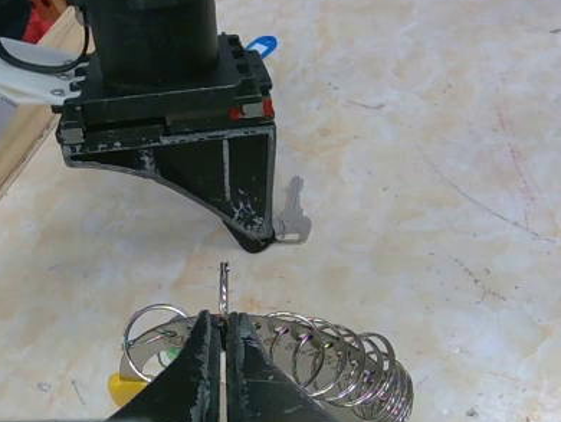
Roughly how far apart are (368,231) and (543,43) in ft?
0.574

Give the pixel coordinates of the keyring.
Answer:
(338, 360)

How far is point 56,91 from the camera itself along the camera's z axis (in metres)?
0.250

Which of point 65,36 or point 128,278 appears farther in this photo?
point 65,36

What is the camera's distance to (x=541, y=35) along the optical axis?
38.7 centimetres

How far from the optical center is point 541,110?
345 mm

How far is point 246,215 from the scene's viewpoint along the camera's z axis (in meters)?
0.311

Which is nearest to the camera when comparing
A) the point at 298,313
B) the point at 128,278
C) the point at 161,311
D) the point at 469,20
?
the point at 298,313

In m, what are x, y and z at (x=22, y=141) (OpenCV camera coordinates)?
(-0.216, -0.058, 0.455)

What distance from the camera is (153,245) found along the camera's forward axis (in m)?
0.360

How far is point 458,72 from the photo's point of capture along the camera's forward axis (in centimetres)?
38.5

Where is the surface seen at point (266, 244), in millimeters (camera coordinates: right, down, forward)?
(-9, 20, 333)

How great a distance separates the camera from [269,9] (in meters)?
0.506

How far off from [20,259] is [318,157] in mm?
222

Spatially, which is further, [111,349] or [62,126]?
[111,349]

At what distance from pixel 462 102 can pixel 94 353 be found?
10.70 inches

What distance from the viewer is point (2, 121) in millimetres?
254

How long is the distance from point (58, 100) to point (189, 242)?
0.134 m
